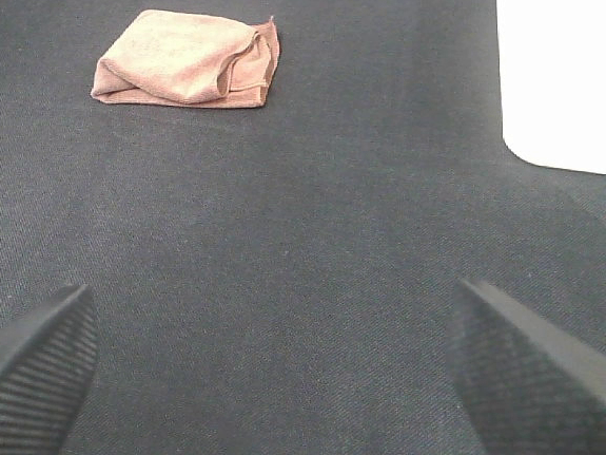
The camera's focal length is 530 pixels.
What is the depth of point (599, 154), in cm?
43.7
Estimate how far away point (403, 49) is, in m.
0.573
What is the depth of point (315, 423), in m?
0.340
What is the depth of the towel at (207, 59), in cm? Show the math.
Physical size ≈ 17.9 cm
Edge pixels: (103, 55), (277, 63)
Size in pixels = √((277 − 103)² + (63 − 55)²) = 174 px
Distance from the camera = focal length × physical size ÷ size in pixels = 530 × 17.9 ÷ 174 = 54.5 cm
